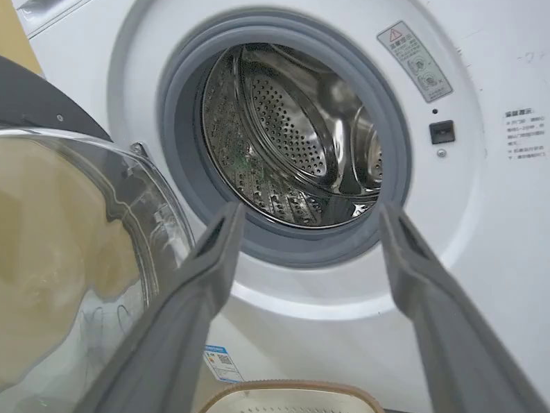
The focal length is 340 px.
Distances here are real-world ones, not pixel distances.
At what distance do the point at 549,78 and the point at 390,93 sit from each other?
0.435 ft

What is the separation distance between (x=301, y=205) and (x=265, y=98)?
267 millimetres

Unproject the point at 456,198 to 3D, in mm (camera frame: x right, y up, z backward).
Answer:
(192, 9, -347)

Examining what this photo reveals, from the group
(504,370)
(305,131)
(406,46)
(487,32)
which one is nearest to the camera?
(504,370)

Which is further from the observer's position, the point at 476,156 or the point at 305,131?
the point at 305,131

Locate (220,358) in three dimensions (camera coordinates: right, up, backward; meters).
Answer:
(-0.106, -0.301, -0.695)

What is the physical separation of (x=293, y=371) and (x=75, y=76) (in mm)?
577

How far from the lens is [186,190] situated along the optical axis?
51.9 cm

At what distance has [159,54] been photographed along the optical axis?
0.428 metres

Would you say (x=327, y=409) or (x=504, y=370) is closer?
(x=504, y=370)

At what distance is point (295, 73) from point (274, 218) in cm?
36.4

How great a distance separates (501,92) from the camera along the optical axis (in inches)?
10.52

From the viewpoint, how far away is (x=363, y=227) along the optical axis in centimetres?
41.5

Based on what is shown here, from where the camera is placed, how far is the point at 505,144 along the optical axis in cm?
28.5

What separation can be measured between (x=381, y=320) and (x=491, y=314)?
13.7 centimetres

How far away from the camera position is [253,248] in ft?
1.731

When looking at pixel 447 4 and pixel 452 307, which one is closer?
pixel 452 307

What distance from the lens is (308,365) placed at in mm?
584

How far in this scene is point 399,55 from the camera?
30.4 centimetres

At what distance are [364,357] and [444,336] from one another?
50.1 centimetres

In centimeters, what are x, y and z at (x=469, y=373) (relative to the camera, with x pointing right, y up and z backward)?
(3.6, -3.1, -6.0)

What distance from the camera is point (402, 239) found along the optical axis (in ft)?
0.303

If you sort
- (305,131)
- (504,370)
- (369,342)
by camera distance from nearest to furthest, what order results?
(504,370) → (369,342) → (305,131)
